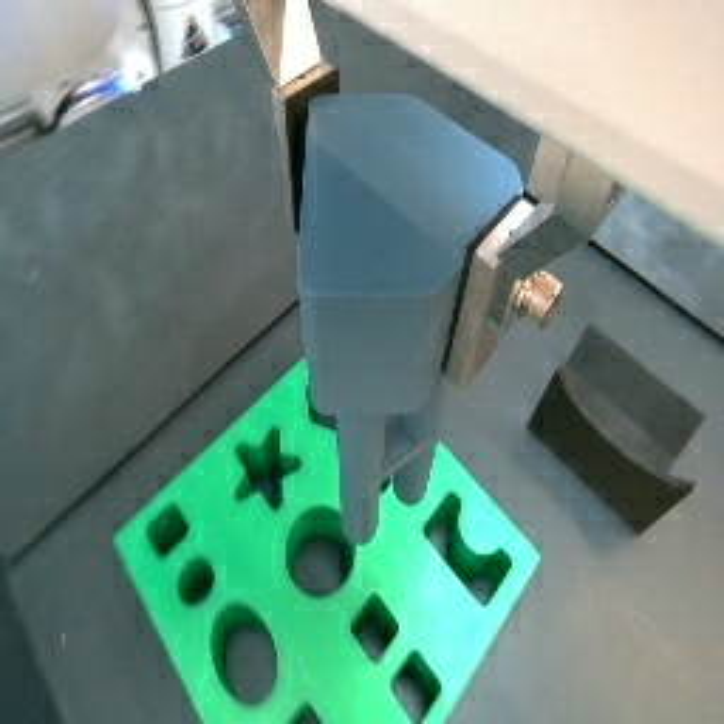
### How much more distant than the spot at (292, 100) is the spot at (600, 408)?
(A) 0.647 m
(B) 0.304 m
(B)

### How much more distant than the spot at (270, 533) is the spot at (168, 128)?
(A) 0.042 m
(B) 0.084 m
(B)

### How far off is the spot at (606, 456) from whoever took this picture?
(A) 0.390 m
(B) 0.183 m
(A)

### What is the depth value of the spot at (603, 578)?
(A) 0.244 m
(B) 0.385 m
(B)

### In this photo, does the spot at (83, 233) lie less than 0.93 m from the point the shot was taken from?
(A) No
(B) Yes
(B)

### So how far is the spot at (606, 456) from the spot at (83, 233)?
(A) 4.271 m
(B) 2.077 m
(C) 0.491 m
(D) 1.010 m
(C)

